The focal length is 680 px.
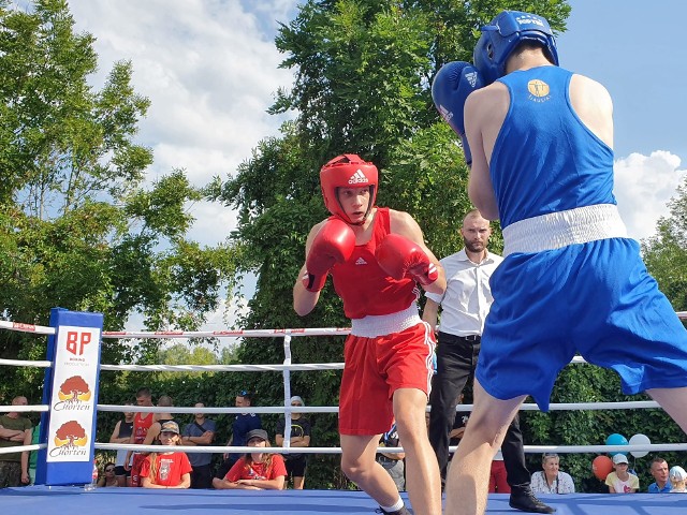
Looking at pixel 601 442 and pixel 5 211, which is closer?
pixel 601 442

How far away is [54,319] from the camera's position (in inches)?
155

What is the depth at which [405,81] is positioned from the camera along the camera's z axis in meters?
10.4

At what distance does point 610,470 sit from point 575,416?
111 cm

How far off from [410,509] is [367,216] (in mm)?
1427

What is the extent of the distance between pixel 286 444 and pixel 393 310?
1.82m

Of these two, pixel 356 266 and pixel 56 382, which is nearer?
pixel 356 266

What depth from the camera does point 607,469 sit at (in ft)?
20.6

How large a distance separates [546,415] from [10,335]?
995 centimetres

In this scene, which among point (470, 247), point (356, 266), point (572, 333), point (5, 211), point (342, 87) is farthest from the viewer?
point (5, 211)

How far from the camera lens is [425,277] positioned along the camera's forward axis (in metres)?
2.40

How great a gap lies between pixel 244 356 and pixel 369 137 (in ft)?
13.5

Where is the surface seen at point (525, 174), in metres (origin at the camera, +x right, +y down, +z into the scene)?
(0.41, -0.19, 1.55)

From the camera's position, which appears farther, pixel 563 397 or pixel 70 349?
pixel 563 397

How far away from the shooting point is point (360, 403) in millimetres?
2547

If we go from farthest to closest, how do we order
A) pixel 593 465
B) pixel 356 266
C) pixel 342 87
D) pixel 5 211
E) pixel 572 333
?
pixel 5 211 → pixel 342 87 → pixel 593 465 → pixel 356 266 → pixel 572 333

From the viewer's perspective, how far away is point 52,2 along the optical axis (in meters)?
14.5

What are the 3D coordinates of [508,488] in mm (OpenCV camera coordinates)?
(1246, 1749, 5172)

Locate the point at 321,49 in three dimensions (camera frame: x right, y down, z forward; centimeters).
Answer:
(-35, -331, 1090)

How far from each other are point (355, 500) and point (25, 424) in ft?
15.3

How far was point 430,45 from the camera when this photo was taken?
12.0m

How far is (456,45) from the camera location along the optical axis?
11.9 metres

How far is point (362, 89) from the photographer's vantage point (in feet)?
34.3
